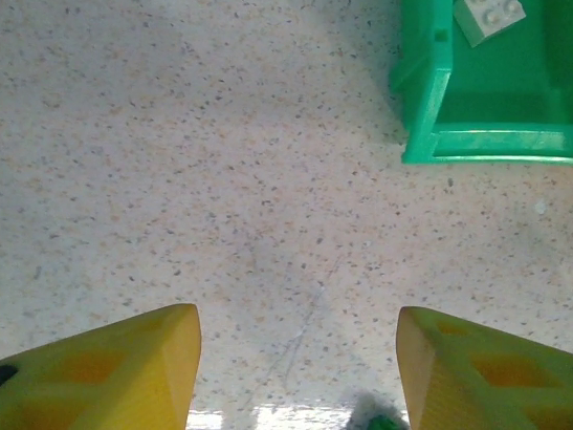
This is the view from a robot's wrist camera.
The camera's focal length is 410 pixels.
Pushing the small white lego seen at [489, 9] rightward: does that bring it nearer the image centre?
=> no
If a spotlight crossed the photo starting at the right edge, would it light the small white lego seen at [489, 9] after or before lighting the centre?
=> before
